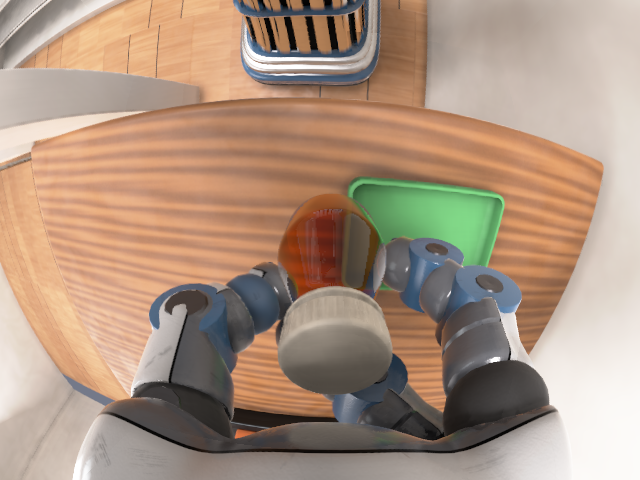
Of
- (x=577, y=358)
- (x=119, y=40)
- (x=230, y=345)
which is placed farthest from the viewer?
(x=119, y=40)

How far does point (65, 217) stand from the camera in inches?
8.57

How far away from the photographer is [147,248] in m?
0.228

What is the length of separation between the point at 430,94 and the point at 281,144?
90.6cm

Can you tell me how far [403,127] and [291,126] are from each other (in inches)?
3.22

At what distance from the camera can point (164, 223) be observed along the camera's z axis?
216 millimetres

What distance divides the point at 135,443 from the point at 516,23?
68.7 cm

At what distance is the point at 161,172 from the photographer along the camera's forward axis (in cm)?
19.6

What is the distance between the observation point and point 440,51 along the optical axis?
0.686m

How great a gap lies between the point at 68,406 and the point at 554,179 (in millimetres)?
4948

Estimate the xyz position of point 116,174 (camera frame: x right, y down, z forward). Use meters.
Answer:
(-0.193, -0.062, 0.197)

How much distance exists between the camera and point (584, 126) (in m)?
0.221

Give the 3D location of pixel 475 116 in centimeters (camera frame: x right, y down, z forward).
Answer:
(39.2, -31.1, 54.4)

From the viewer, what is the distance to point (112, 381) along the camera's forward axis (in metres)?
1.926

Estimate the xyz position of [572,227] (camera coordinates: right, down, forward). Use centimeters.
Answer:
(27.8, -1.4, 20.0)

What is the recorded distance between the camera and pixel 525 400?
3.3 cm

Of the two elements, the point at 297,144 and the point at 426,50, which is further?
the point at 426,50

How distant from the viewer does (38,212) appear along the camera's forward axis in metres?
1.145

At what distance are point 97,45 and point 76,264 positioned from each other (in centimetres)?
139.3

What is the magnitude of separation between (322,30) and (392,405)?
72.4 centimetres

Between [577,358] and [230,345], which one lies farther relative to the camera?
[577,358]

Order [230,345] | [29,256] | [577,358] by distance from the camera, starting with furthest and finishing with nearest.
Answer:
[29,256], [577,358], [230,345]

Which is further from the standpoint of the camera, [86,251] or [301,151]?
[86,251]
